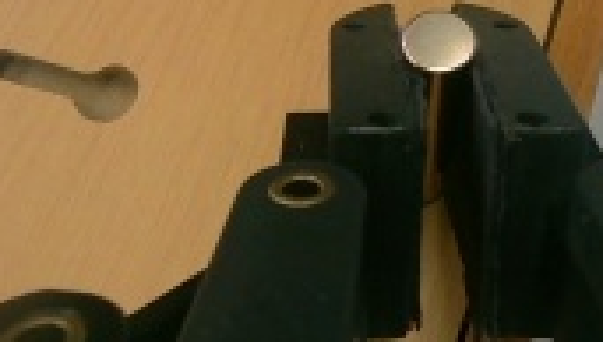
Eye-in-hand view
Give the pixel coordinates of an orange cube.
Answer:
I can't tell, because I don't see any orange cube.
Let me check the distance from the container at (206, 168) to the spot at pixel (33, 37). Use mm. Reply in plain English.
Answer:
No container in view, so I can't say.
